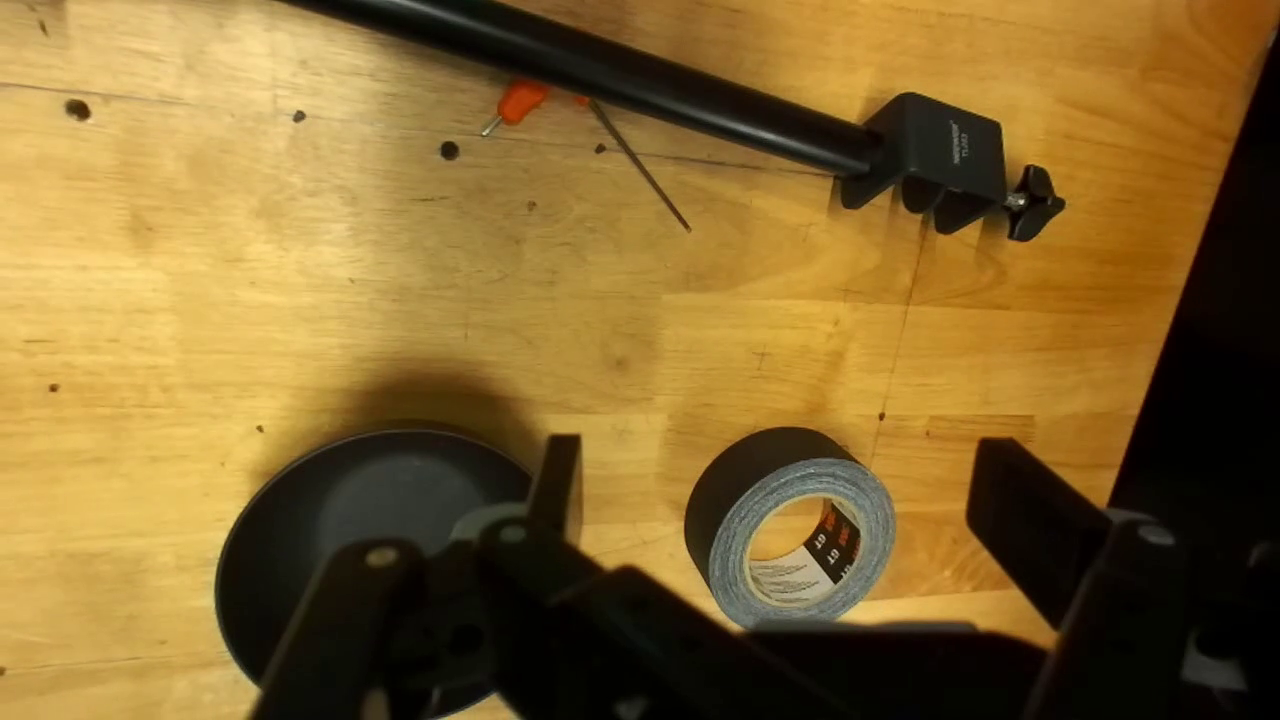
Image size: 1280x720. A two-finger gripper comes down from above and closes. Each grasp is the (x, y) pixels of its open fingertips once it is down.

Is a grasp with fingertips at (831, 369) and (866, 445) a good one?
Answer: No

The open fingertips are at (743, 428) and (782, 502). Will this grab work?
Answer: Yes

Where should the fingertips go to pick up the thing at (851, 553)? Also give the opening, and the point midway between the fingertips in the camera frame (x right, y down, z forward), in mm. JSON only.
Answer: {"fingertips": [[798, 511], [827, 407]], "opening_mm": 76, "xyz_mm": [110, 63, 478]}

